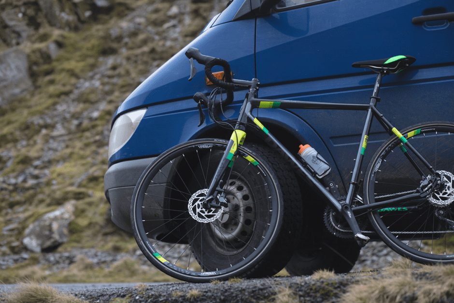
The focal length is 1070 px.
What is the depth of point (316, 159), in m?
6.699
